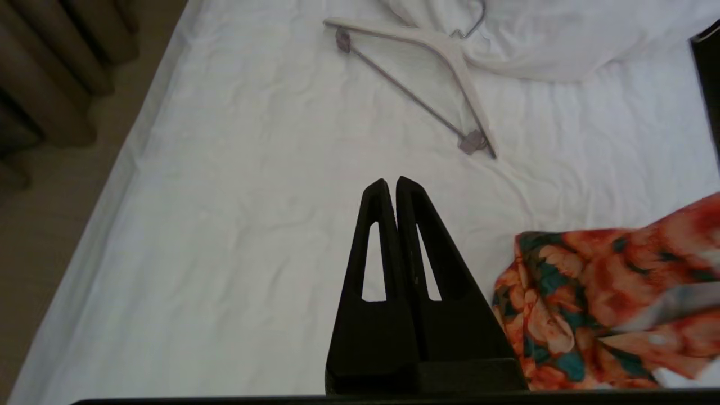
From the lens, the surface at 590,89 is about 0.805 m away.
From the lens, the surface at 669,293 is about 0.399 m away.
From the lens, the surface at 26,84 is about 0.987 m away.
